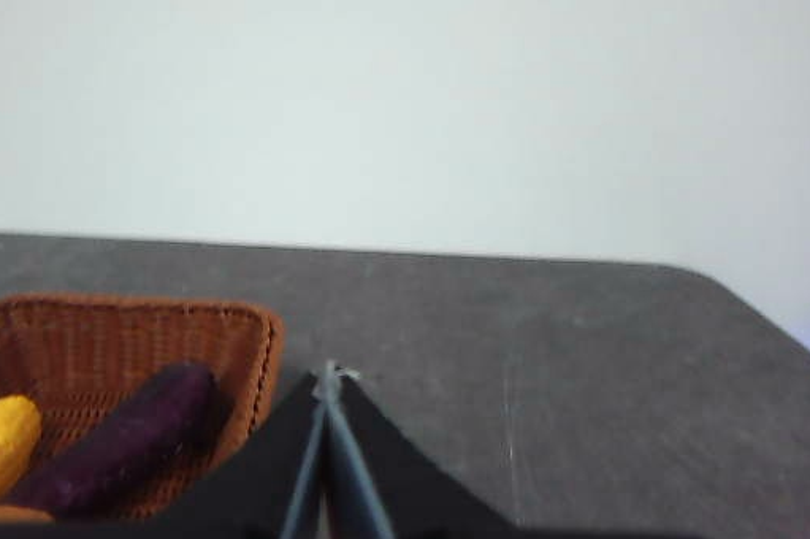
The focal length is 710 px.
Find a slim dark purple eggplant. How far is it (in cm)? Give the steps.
Location: (160, 417)
Edges: (98, 425), (140, 478)
Apparent size = sqrt((140 - 98)^2 + (478 - 425)^2) = 68 px
True size ≈ 3.5 cm
Depth = focal length * true size / apparent size = 710 * 3.5 / 68 = 36.5 cm
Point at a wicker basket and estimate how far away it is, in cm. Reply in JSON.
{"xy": [70, 351], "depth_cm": 46.4}
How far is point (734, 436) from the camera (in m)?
0.475
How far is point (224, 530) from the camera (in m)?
0.058
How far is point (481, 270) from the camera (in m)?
0.744
